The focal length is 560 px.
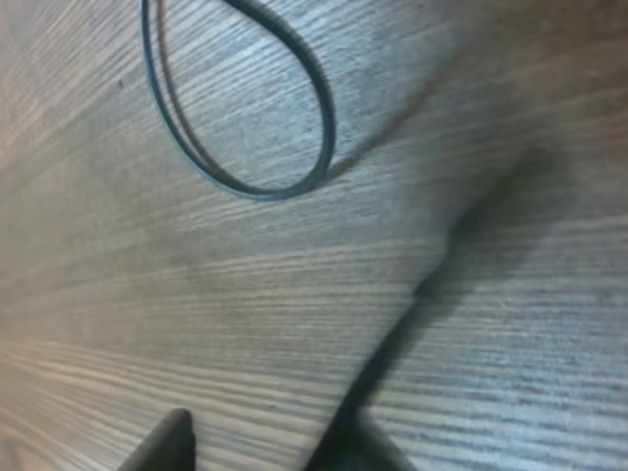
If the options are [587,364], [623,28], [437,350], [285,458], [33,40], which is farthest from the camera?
[33,40]

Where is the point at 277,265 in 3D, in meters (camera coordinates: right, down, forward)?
(-0.013, 0.010, 0.185)

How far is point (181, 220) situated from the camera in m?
0.215

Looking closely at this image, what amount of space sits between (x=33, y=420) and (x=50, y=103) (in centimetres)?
31.0

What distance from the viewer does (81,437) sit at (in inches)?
14.90

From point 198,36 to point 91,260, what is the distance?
0.494 feet

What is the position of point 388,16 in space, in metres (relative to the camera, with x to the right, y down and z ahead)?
(0.017, -0.052, 0.133)

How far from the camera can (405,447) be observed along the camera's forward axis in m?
0.172

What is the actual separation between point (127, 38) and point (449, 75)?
13.2 centimetres

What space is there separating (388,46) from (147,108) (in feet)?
0.359

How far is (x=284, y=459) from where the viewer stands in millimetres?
218

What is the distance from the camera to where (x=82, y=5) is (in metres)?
0.217

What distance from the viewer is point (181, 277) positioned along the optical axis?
8.92 inches

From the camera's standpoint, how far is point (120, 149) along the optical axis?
9.02 inches

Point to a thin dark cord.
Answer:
[389, 348]

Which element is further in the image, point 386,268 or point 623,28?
point 386,268

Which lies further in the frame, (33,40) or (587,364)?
(33,40)

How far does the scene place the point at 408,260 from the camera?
0.151m
